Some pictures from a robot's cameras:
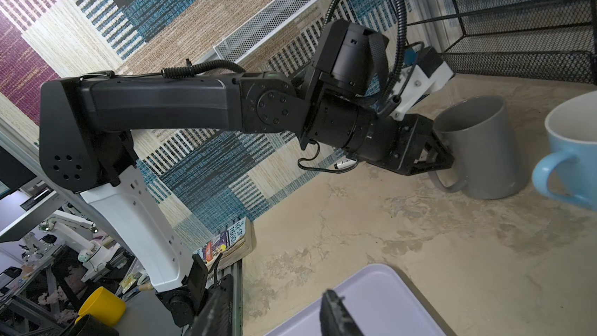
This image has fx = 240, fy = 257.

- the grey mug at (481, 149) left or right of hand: Right.
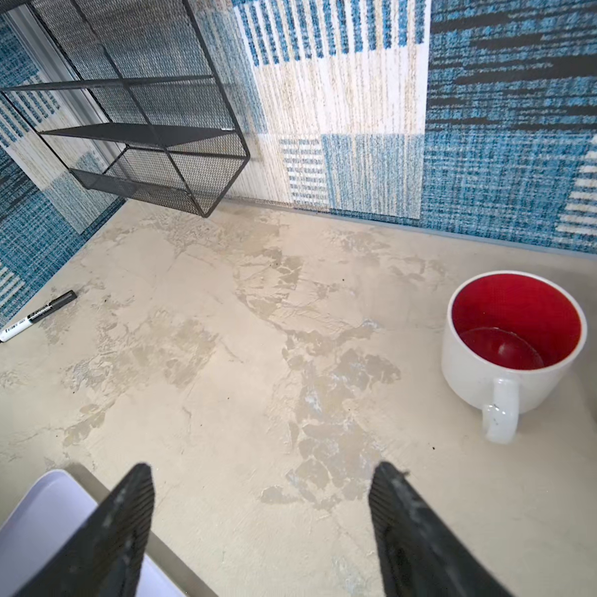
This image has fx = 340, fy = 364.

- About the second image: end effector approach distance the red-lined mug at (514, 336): 19.3 cm.
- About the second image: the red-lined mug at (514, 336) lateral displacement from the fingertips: 23.3 cm to the right.
